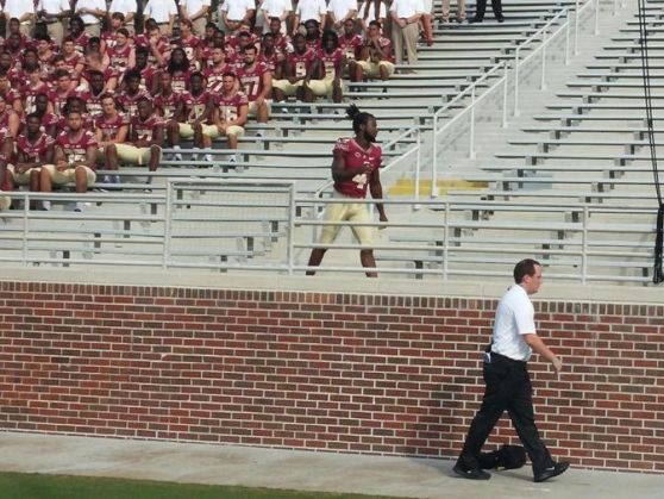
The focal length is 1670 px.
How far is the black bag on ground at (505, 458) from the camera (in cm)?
1278.9
